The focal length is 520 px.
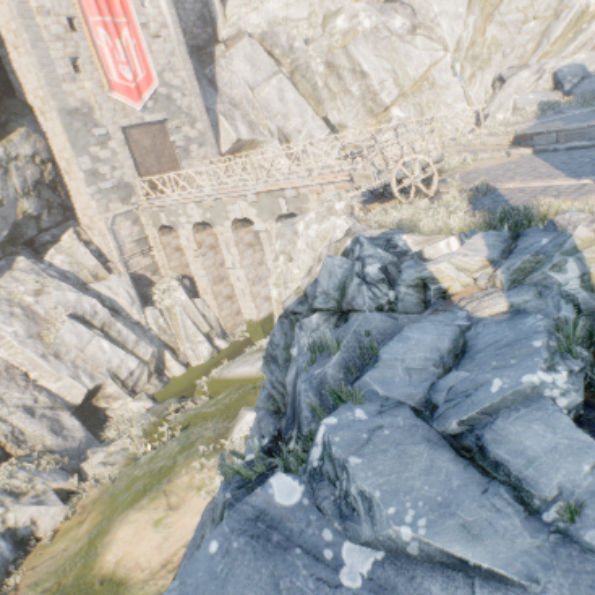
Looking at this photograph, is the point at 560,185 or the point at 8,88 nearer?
the point at 560,185

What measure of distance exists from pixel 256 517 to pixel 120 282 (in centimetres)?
2599

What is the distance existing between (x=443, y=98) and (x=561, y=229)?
103ft

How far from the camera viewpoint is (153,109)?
30.3m

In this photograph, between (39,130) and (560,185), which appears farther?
(39,130)

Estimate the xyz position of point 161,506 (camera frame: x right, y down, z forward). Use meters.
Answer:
(-4.01, 6.32, 16.45)

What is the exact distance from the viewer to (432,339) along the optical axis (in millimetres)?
5129

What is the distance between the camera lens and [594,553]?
2.60 meters

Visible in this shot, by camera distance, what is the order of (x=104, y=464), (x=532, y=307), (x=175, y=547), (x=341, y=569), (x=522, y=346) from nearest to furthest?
(x=341, y=569) → (x=522, y=346) → (x=532, y=307) → (x=175, y=547) → (x=104, y=464)

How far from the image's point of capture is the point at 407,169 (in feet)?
39.6

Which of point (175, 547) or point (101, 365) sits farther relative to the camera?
point (101, 365)

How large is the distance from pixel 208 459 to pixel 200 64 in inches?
1108

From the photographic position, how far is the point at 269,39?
37.4 meters

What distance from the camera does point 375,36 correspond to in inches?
1403

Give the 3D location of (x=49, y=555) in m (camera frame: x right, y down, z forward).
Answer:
(-7.57, 8.00, 17.35)

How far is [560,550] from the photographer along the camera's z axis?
2656mm

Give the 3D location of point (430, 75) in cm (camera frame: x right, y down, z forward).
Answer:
(929, -1537, 3470)

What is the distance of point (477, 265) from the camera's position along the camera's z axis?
688 centimetres

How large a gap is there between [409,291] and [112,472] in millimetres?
16527

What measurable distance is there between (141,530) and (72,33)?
2360 cm

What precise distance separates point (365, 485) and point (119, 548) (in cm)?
1486

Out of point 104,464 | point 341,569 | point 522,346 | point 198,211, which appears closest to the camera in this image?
point 341,569

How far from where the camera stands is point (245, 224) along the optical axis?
26.7 m
